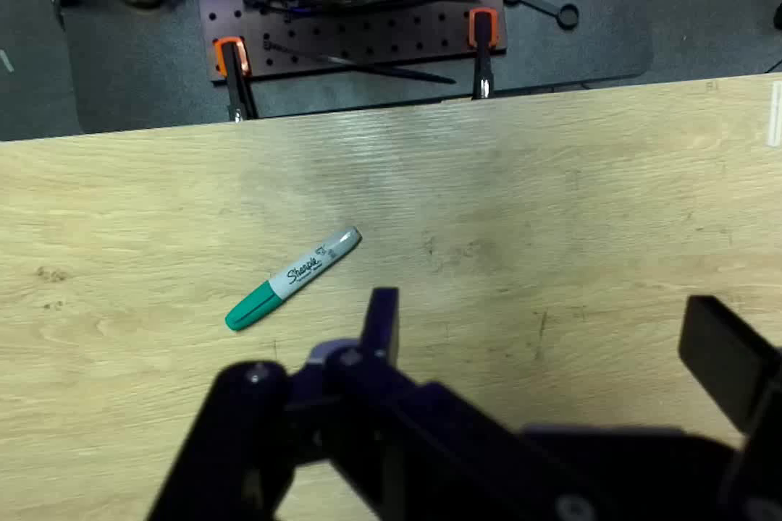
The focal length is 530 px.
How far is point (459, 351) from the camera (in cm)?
47.7
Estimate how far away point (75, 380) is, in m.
0.471
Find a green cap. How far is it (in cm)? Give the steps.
Position in the image: (261, 301)
Opposite edges: (228, 326), (273, 292)
Span in the image = √((273 − 228)² + (326 − 292)²) = 56 px
Actual span ≈ 5.1 cm
Depth = focal length × actual span ÷ span in the image = 530 × 5.1 ÷ 56 = 48.3 cm
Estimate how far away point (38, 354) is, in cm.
47.0
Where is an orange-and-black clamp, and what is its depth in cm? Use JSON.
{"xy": [479, 44], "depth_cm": 56.7}
